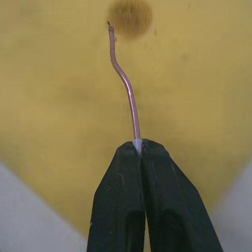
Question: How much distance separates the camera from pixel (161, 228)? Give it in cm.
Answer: around 6.2 centimetres

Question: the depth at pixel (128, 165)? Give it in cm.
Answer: around 7.4 centimetres

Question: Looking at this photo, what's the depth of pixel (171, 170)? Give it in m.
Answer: around 0.073 metres

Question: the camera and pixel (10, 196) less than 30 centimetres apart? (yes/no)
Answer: yes

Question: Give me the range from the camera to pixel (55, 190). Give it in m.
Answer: around 0.145 metres

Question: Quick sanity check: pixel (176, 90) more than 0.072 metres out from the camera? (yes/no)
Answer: yes

